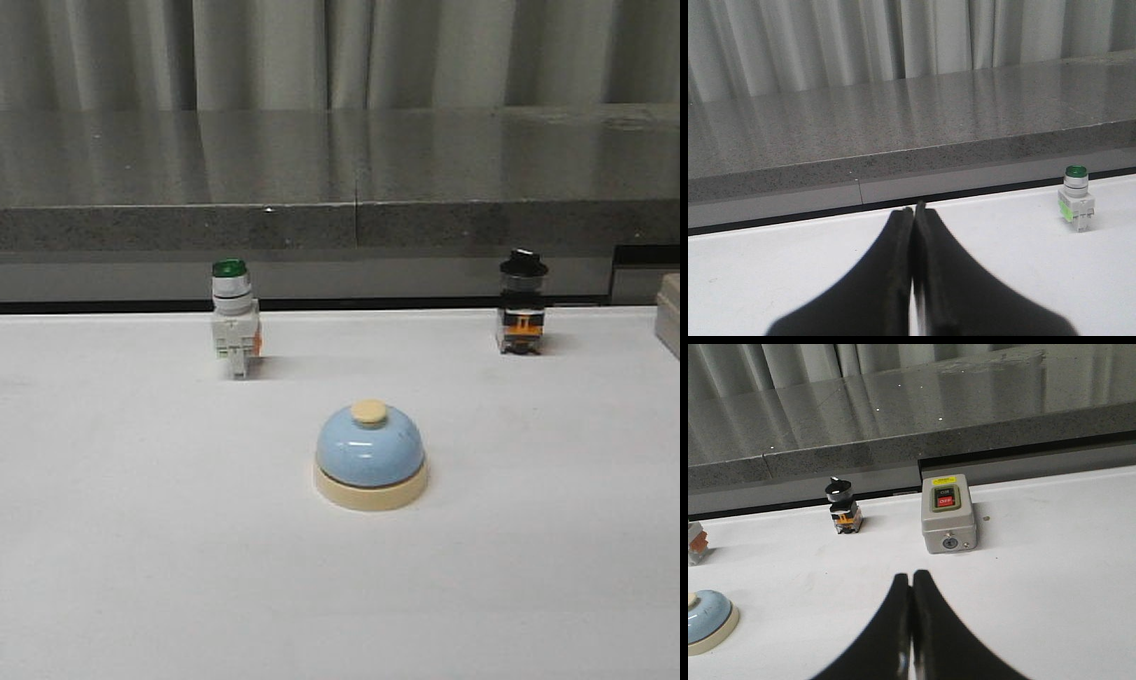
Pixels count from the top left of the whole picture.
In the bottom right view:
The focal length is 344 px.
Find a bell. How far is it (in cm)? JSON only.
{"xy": [708, 620], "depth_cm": 32.9}
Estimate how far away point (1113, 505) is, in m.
0.417
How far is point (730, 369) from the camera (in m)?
1.062
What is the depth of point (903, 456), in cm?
49.1
